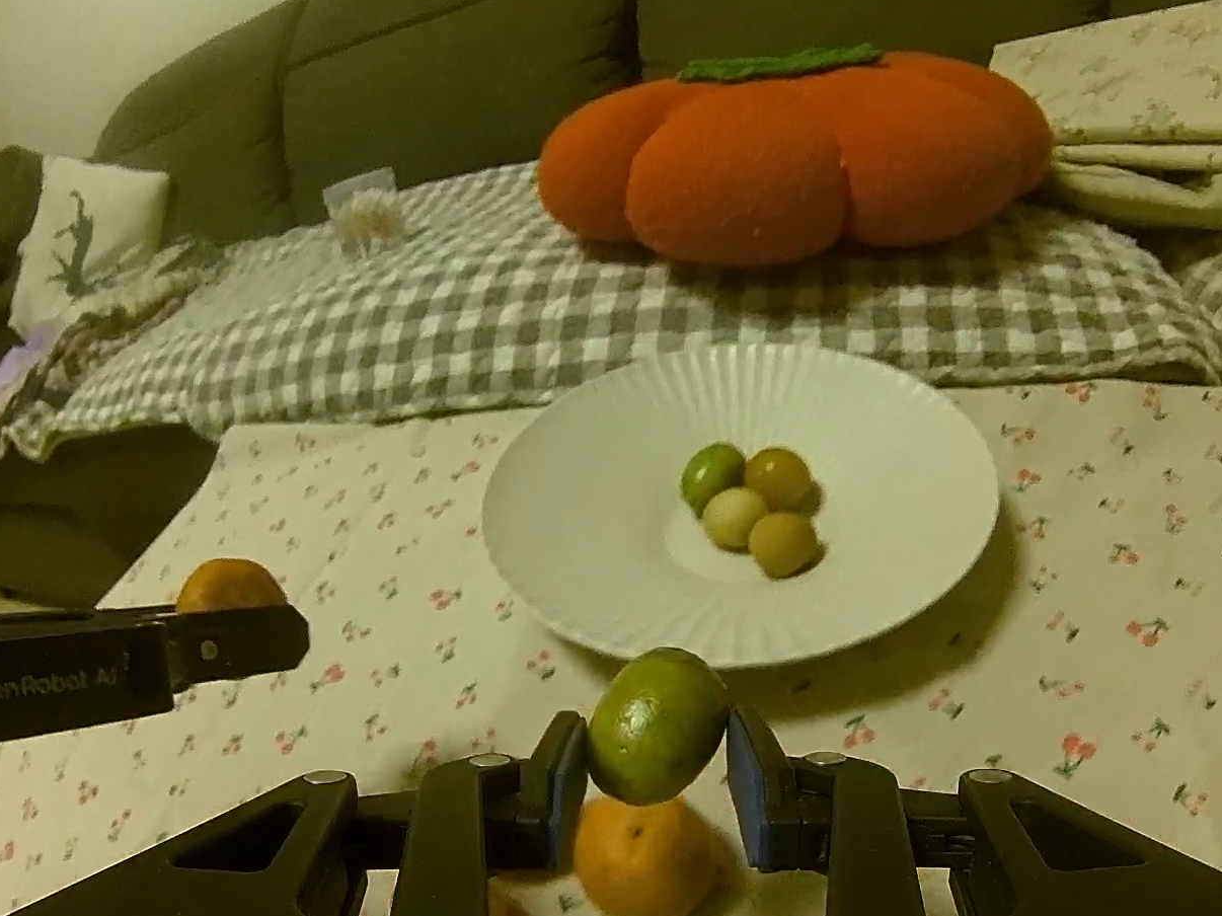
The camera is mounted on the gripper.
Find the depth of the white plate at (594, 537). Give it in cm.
32.0 centimeters
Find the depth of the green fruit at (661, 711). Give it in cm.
13.0 centimeters
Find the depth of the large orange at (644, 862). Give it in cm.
19.3 centimeters
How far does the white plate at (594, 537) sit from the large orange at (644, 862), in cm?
15.7 centimeters
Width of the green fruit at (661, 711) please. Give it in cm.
2.2 centimeters
